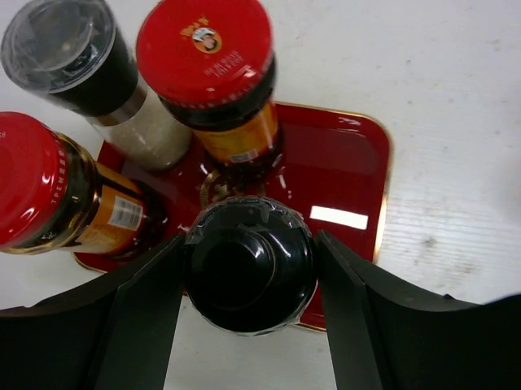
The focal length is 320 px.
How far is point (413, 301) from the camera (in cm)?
6.7
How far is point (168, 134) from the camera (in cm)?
24.5
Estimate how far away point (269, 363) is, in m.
0.24
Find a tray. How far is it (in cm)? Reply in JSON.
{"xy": [330, 176], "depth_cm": 26.4}
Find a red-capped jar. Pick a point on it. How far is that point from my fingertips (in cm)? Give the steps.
Where the fingertips would meet: pixel (251, 239), depth: about 14.9 cm
Red-capped jar: pixel (205, 50), depth: about 14.5 cm
Forward = object depth - fingertip depth = 14.5 - 14.9 = -0.4 cm
Right of the fingertips: about -2.1 cm
Down from the fingertips: about -8.6 cm
Straight-line distance = sqrt(forward^2 + right^2 + down^2) = sqrt((-0.4)^2 + (-2.1)^2 + (-8.6)^2) = 8.9 cm
